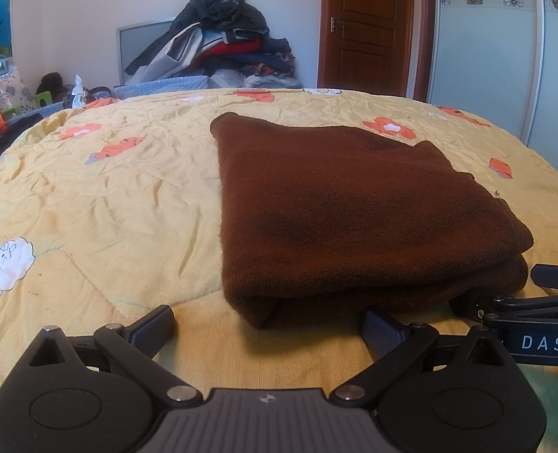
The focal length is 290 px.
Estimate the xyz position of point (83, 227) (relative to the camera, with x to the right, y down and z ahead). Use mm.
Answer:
(-158, -1, 194)

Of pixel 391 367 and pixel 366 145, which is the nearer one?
pixel 391 367

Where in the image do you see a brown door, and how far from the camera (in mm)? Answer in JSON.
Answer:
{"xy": [365, 39], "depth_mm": 2097}

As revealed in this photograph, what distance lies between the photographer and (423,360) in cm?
7.5

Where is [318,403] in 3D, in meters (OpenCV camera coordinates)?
(0.009, 0.040, 0.055)

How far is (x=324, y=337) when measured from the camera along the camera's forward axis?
13.4 cm

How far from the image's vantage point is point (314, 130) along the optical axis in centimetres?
29.1

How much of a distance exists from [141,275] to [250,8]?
2.281m

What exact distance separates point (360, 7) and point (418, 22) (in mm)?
564

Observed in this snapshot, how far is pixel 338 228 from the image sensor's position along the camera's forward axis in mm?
149

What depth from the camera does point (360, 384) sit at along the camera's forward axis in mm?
61

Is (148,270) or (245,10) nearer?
(148,270)

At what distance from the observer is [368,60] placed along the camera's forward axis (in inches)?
87.46

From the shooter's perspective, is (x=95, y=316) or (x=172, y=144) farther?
(x=172, y=144)

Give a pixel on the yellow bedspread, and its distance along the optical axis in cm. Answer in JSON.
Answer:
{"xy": [98, 214], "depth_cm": 20.8}

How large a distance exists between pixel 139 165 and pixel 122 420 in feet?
0.953

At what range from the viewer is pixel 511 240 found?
0.128m

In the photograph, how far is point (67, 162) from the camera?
30.3 centimetres

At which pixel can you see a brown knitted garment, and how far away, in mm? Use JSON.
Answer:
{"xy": [359, 214], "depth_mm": 155}

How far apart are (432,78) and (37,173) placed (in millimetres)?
1718

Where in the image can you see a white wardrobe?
(499, 61)
